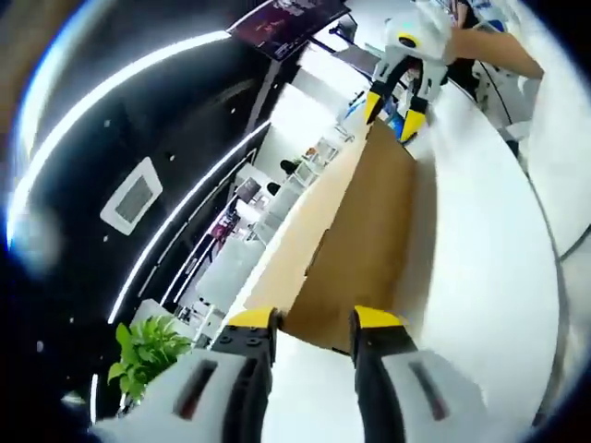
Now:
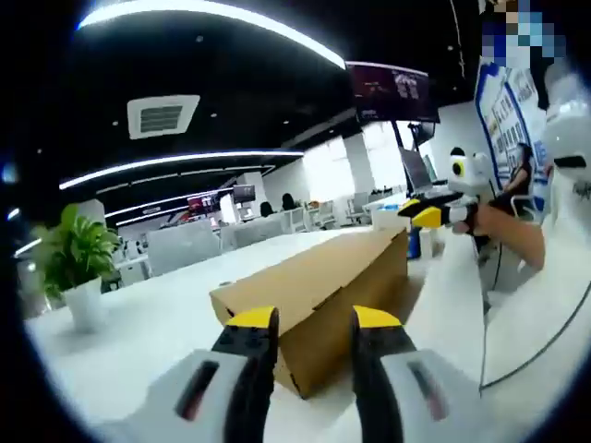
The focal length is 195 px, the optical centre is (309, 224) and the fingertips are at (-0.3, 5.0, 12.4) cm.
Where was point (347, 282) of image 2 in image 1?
[332, 221]
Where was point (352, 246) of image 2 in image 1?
[334, 174]
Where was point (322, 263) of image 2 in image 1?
[316, 211]
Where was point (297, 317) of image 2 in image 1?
[297, 292]
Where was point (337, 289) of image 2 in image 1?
[322, 235]
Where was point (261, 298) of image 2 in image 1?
[275, 286]
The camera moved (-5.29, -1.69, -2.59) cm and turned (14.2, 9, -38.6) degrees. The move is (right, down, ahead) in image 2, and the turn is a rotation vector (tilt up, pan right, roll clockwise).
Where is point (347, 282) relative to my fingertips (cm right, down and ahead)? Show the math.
In image 1: (332, 221)
Lens distortion: small
Corrected for the turn = (332, 221) rotated by (-14.2, -9, 38.6) degrees = (284, 272)
Parallax in x = 284 − 347 = -63 px
Pixels from centre = 284 − 309 = -25 px
Depth = (focal length × move right − pixels from centre × move ahead) / parallax = (195 × (-5.29) − (-25) × (-2.59)) / (-63) = (-1031.55 − 64.75) / (-63) = -1096.3 / (-63) = 17.4 cm
Right of the camera ≈ 3.6 cm
Down from the camera ≈ 5.5 cm
From the fingertips = (right, down, depth) − fingertips = (3.6, 5.5, 17.4) − (-0.3, 5.0, 12.4) = (3.9, 0.5, 5.0) cm
Would the fingertips close on that exact spot? no
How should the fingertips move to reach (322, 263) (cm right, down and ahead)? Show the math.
In image 1: (316, 211)
Lens distortion: small
Corrected for the turn = (316, 211) rotated by (-14.2, -9, 38.6) degrees = (278, 253)
Parallax in x = 278 − 322 = -44 px
Pixels from centre = 278 − 309 = -31 px
Depth = (focal length × move right − pixels from centre × move ahead) / parallax = (195 × (-5.29) − (-31) × (-2.59)) / (-44) = (-1031.55 − 80.29) / (-44) = -1111.84 / (-44) = 25.3 cm
Right of the camera ≈ 1.8 cm
Down from the camera ≈ 5.2 cm
From the fingertips = (right, down, depth) − fingertips = (1.8, 5.2, 25.3) − (-0.3, 5.0, 12.4) = (2.1, 0.2, 12.9) cm
Would the fingertips close on that exact spot? no
